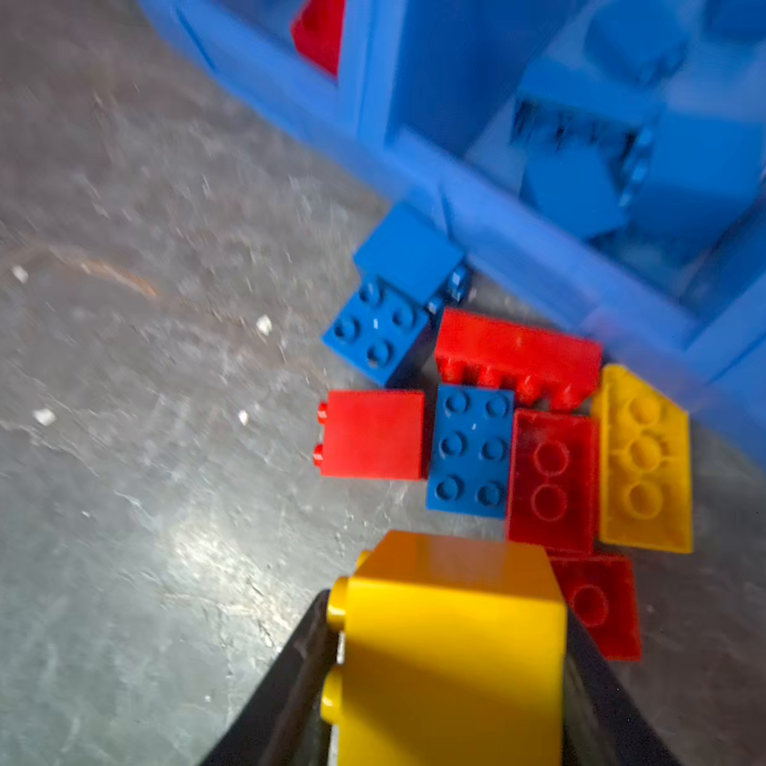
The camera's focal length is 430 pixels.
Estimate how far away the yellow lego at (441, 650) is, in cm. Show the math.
Actual size ≈ 3.9 cm
Edge pixels: (344, 647), (564, 656)
Size in the image = √((564 - 344)² + (656 - 647)²) = 220 px
Depth = focal length · actual size / size in the image = 430 · 3.9 / 220 = 7.6 cm
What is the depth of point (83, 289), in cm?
22.7
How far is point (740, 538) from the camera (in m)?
0.178
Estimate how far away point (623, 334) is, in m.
0.152
